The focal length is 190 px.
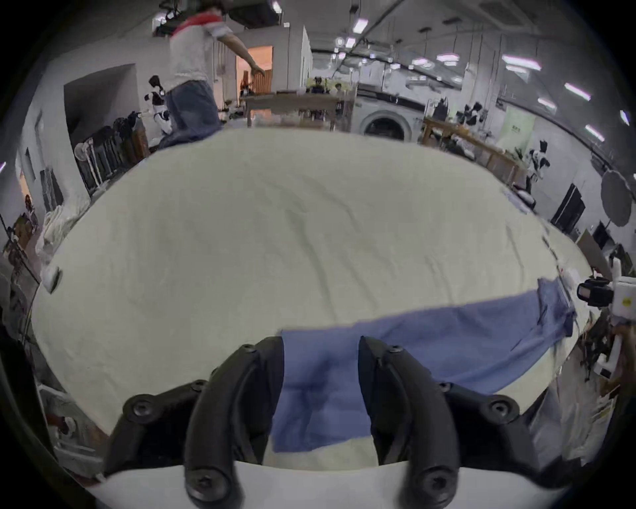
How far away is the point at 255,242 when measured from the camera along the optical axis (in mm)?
269

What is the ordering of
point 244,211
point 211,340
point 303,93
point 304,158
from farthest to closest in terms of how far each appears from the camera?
point 303,93 → point 304,158 → point 244,211 → point 211,340

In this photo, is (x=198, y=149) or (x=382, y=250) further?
(x=198, y=149)

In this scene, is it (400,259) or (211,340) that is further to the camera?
(400,259)

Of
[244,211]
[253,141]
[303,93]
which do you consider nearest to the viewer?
[244,211]

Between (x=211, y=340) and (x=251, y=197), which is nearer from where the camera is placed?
(x=211, y=340)

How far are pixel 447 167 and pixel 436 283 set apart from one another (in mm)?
724

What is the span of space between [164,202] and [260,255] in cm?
28.9

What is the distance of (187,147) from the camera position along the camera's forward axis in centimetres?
57.3

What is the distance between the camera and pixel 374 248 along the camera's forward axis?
0.29 m

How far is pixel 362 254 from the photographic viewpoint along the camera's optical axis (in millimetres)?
277

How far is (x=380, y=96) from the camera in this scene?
41.00 inches

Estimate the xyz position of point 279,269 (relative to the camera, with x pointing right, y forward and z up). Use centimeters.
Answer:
(-5.1, 24.4, -1.9)

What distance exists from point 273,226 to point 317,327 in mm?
173

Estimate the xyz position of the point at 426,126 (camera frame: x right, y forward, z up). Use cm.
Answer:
(95.6, 123.2, 113.0)

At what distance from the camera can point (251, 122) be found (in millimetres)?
1415

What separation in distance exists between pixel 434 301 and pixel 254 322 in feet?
0.79

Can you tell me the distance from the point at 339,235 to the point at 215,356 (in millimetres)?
240

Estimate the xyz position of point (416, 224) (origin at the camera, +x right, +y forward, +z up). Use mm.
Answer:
(197, 343, 62)

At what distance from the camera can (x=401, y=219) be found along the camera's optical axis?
13.64 inches

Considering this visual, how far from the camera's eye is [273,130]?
2.507 ft

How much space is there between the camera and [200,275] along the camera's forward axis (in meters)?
0.22

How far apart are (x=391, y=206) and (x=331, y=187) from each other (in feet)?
0.45
